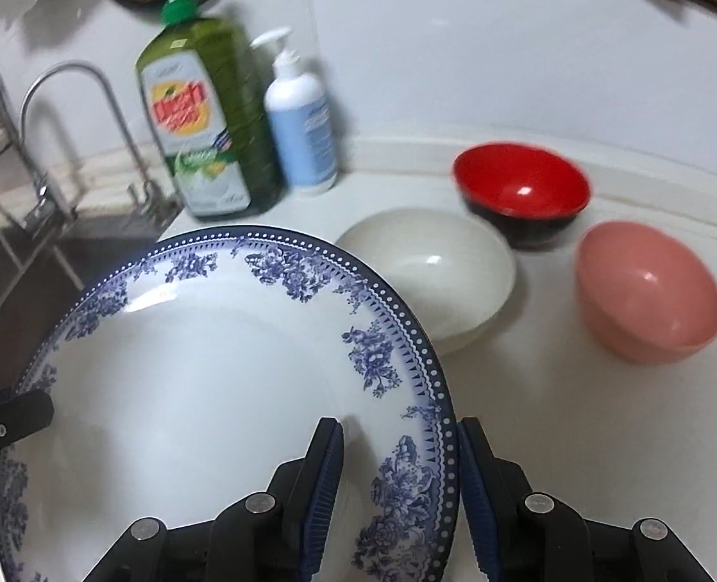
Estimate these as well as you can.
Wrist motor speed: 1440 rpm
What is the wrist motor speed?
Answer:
The wrist motor speed is 1440 rpm.
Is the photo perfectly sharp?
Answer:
No, it looks slightly soft, especially in the background.
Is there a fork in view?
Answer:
No, there isn't
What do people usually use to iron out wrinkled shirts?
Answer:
A clothes iron
Find the real distance, not the image one, between the spot at column 109, row 390 and the white countertop at column 680, row 459. Round it.
Answer:
33 cm.
Depth of the white countertop at column 680, row 459 from the viewer? Round it.
Answer:
18 cm.
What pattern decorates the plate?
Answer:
Blue floral designs
